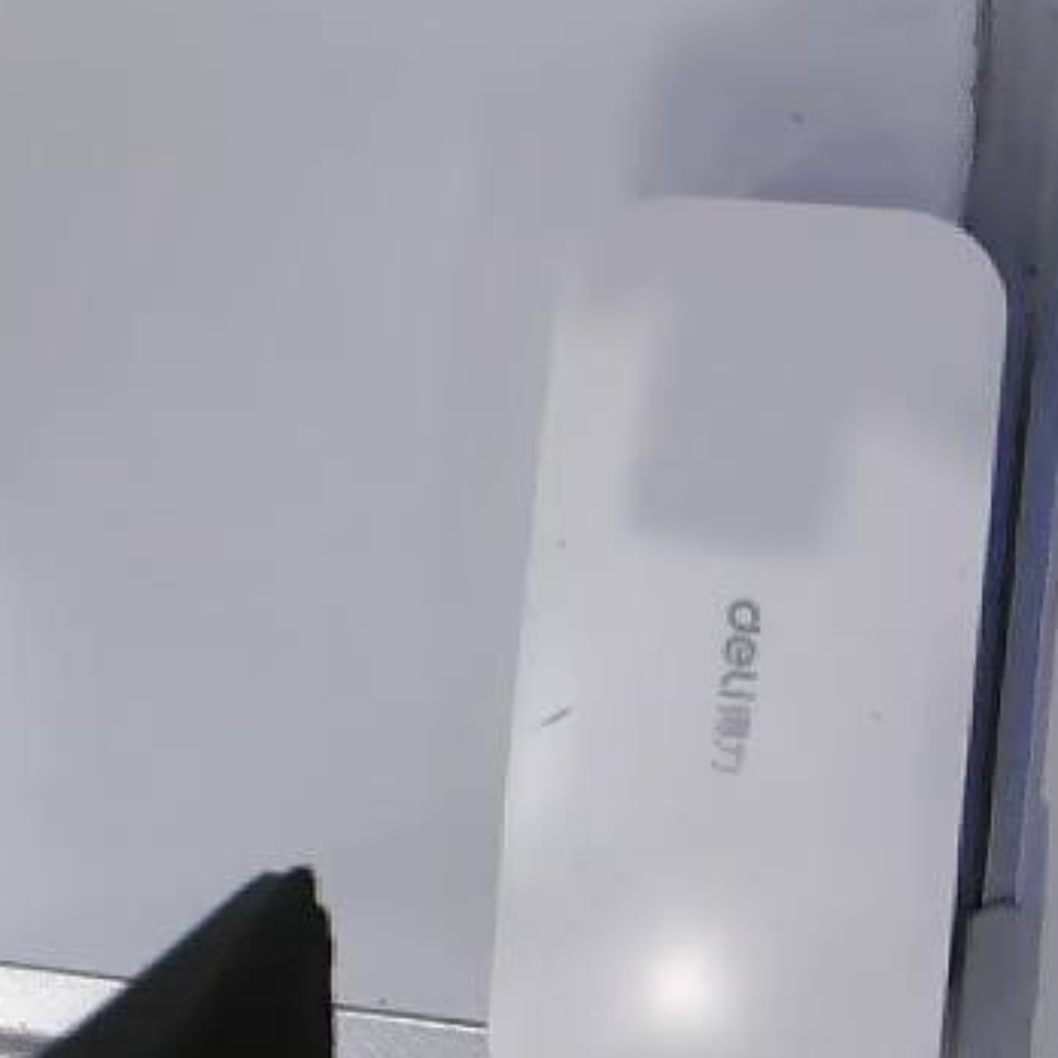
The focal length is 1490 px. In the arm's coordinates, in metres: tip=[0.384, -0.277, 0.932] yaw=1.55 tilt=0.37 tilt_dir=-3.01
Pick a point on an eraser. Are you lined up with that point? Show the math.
Eraser: at (743, 688)
Going straight down, the gripper lands at: (730, 793)
Gap right in the image ≈ 0.002 m
Gap up in the image ≈ 0.015 m
Image right, in the arm's axes = (cos(yaw), sin(yaw)) = (cos(1.55), sin(1.55)) = (0.021, 1.000)
Image up, in the arm's axes = (-sin(yaw), cos(yaw)) = (-1.000, 0.021)
Move = gap right × image right + gap up × image up = 0.002 × (0.021, 1.000) + 0.015 × (-1.000, 0.021) = (-0.015, 0.002) m
New position = tip + move = (0.384, -0.277) + (-0.015, 0.002) = (0.369, -0.275) m
Length of the move = √((-0.015)² + 0.002²) = 0.015 m
Lined up (within 0.02 m)? 0.015 < 0.02, so yes
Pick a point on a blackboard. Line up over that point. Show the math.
Blackboard: at (165, 433)
Going straight down, the gripper lands at: (730, 793)
Gap right in the image ≈ -0.092 m
Gap up in the image ≈ 0.054 m
Image right, in the arm's axes = (cos(yaw), sin(yaw)) = (cos(1.55), sin(1.55)) = (0.021, 1.000)
Image up, in the arm's axes = (-sin(yaw), cos(yaw)) = (-1.000, 0.021)
Move = gap right × image right + gap up × image up = -0.092 × (0.021, 1.000) + 0.054 × (-1.000, 0.021) = (-0.056, -0.091) m
New position = tip + move = (0.384, -0.277) + (-0.056, -0.091) = (0.328, -0.368) m
Length of the move = √((-0.056)² + (-0.091)²) = 0.107 m
Lined up before moving (within 0.02 m)? 0.107 ≥ 0.02, so no
